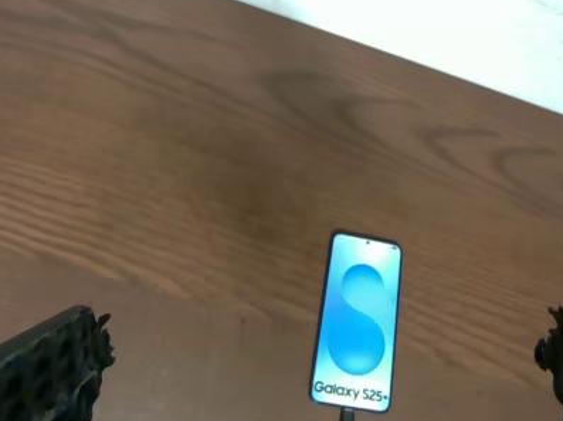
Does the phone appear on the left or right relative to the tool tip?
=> Right.
